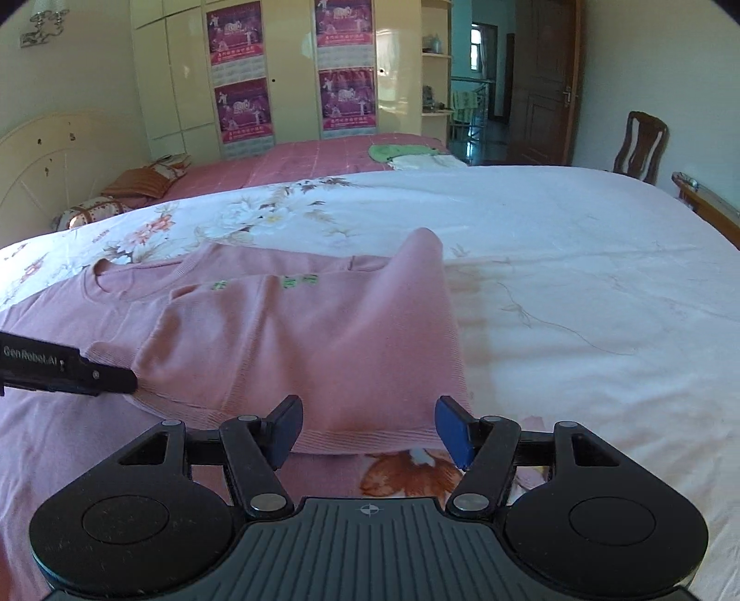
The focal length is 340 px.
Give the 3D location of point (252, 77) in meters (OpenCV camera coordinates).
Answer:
(-0.823, -1.691, 1.882)

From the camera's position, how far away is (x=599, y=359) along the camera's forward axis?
0.702 ft

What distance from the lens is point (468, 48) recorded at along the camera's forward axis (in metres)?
3.11

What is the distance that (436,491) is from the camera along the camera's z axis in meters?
0.16

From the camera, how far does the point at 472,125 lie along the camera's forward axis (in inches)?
144.93

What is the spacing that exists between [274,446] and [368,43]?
262.4 centimetres

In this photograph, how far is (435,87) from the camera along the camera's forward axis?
2.37 metres

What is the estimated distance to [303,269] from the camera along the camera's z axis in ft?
1.01

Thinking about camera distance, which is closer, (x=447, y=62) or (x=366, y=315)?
(x=366, y=315)

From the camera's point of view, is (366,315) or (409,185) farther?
(409,185)

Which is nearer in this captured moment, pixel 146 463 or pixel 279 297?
pixel 146 463

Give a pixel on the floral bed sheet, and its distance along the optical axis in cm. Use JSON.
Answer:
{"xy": [578, 259], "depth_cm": 30.9}

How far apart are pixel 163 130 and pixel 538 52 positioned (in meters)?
3.16

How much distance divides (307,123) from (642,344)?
2519 mm

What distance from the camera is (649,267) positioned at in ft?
0.97

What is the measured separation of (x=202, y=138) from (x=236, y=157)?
31.6 centimetres

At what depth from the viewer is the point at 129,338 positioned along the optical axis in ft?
0.82

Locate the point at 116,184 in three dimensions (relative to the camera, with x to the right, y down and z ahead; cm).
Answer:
(-135.3, -71.9, 137.1)
